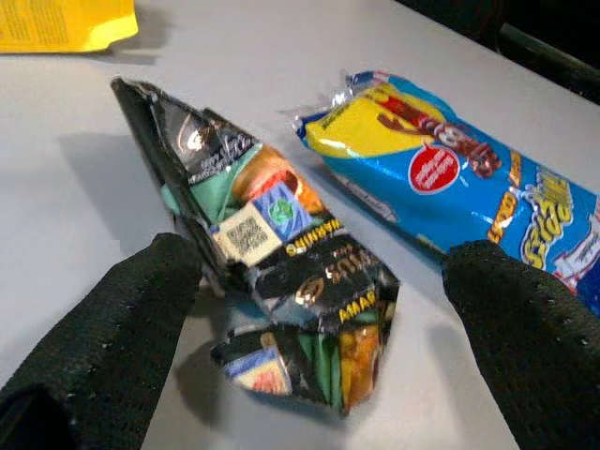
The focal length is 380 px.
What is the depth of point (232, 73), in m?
0.225
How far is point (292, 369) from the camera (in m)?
0.098
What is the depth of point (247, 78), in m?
0.228
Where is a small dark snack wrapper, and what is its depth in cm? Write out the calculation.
Location: (274, 247)
Opposite edges: (134, 135), (371, 391)
Span in pixels = sqrt((371 - 134)**2 + (391 - 135)**2) = 349 px
Physical span ~ 11.0 cm
Depth = focal length * physical span / span in pixels = 380 * 11.0 / 349 = 12.0 cm
